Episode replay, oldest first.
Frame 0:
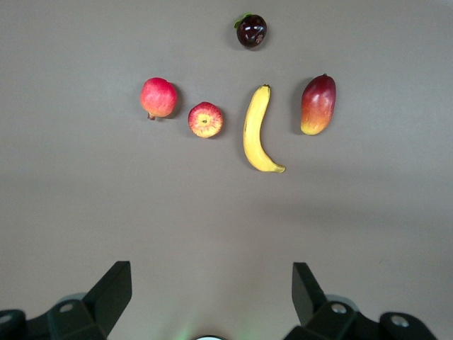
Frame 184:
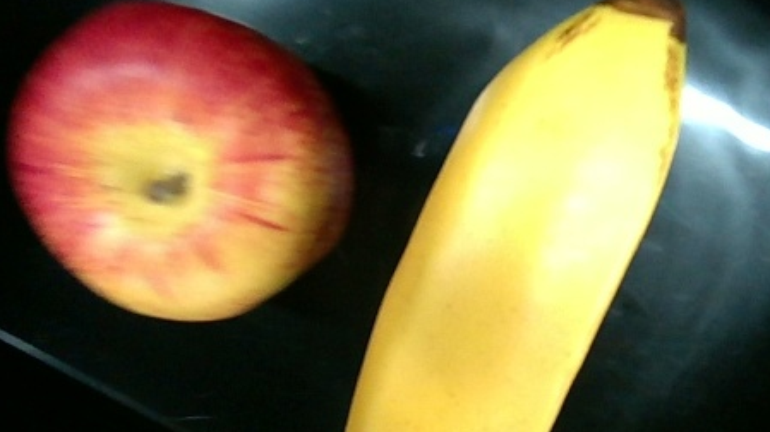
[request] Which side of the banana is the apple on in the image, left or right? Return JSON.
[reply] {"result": "left"}
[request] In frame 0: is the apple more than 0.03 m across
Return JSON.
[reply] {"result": true}
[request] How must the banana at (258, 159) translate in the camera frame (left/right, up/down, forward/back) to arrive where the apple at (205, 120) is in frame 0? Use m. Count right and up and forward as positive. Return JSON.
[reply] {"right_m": -0.112, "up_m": 0.077, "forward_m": -0.035}
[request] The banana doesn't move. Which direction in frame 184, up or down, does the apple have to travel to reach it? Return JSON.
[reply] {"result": "down"}
